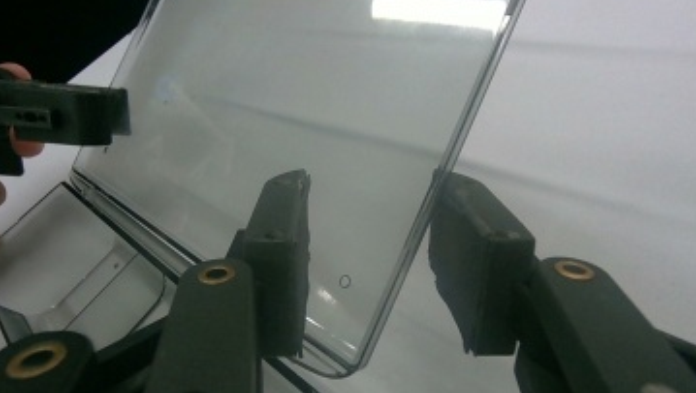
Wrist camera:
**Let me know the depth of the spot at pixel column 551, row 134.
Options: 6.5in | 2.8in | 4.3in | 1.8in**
6.5in

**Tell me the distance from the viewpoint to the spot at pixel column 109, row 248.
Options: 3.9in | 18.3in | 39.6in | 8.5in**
8.5in

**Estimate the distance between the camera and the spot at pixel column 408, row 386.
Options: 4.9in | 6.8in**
4.9in

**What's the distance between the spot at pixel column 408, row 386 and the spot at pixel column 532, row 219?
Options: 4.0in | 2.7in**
2.7in

